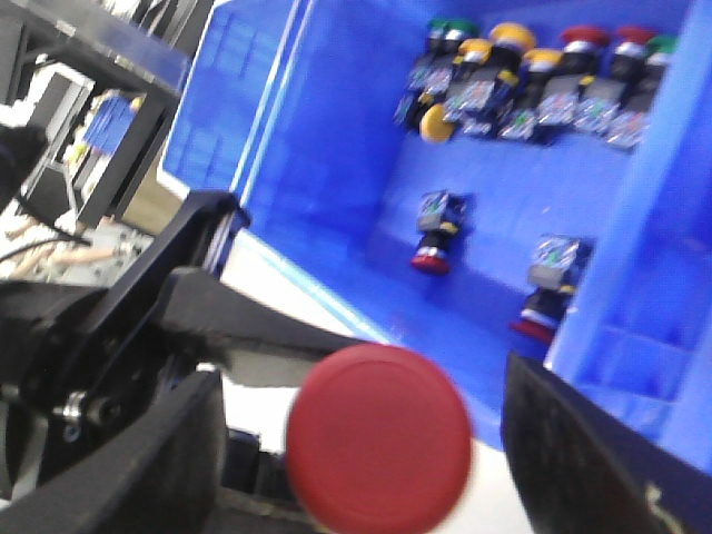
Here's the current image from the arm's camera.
**What depth does the camera see the dark red domed push button at (379, 431) at? Roughly is fine. Don't use digits.**
eleven centimetres

